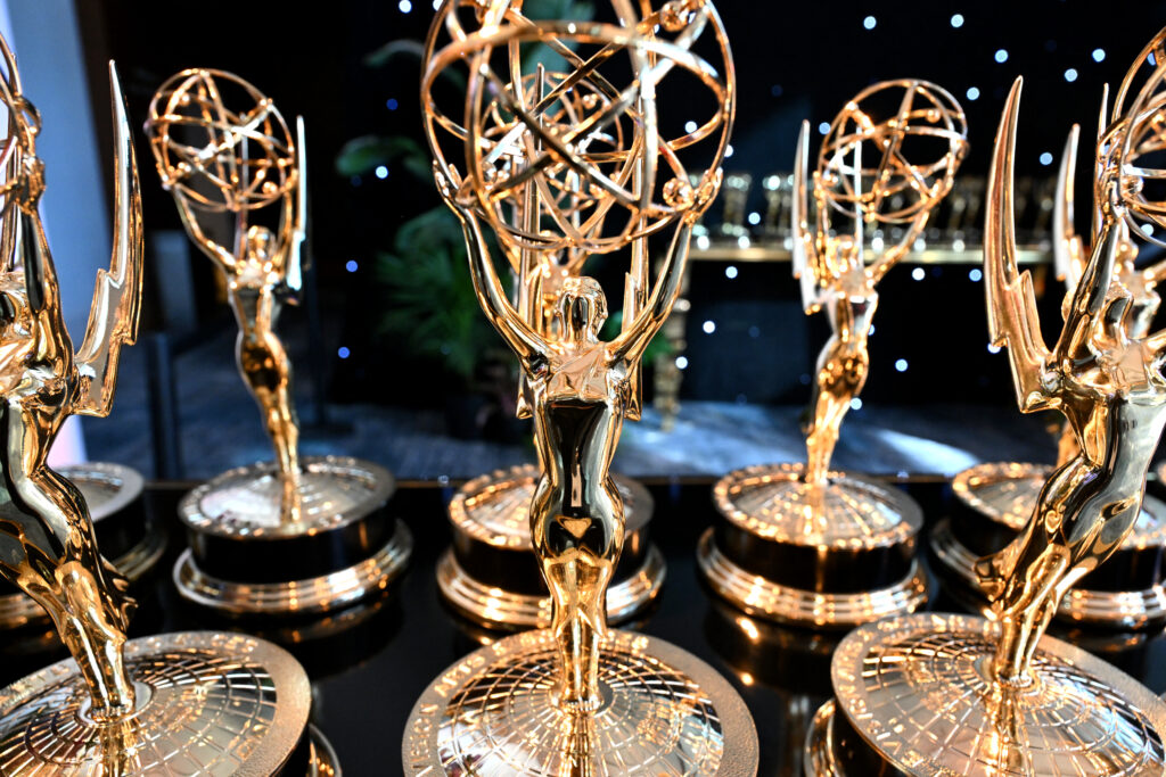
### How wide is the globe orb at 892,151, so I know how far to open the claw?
12.3 cm.

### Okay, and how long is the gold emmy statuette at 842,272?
39.1 cm.

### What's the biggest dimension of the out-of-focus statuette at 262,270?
39.1 cm.

